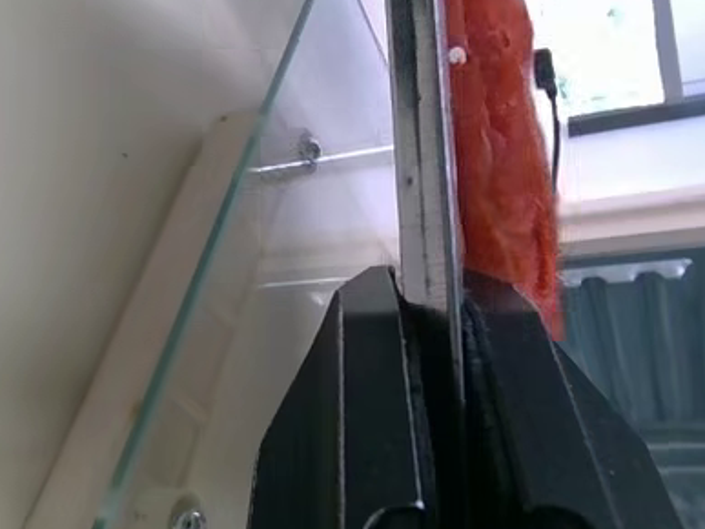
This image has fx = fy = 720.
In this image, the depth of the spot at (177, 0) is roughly 18 centimeters.
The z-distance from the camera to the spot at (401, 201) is 8 centimeters.
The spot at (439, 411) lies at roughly 7 centimeters from the camera.
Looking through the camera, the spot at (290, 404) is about 7 centimeters away.
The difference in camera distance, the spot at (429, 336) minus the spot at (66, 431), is -5 centimeters.
